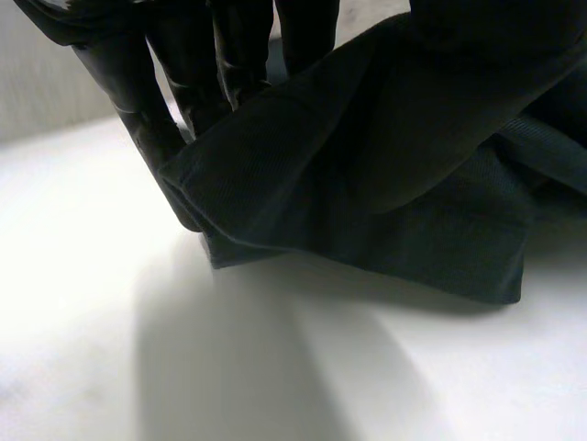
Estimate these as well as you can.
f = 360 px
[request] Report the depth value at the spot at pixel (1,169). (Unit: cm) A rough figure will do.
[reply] Looks like 48 cm.
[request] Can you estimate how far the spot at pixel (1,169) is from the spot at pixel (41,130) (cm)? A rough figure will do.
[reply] Around 15 cm, point to point.
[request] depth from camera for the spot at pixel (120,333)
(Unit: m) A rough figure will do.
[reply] Depth: 0.18 m.
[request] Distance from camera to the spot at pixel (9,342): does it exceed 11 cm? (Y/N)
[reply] Y
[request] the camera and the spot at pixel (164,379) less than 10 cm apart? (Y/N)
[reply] N
